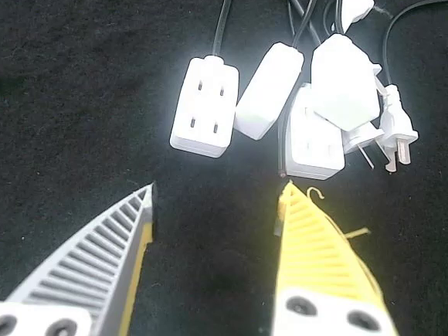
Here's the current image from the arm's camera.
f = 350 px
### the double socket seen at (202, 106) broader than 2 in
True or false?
False.

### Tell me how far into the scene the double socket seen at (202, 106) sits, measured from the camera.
17.8 cm.

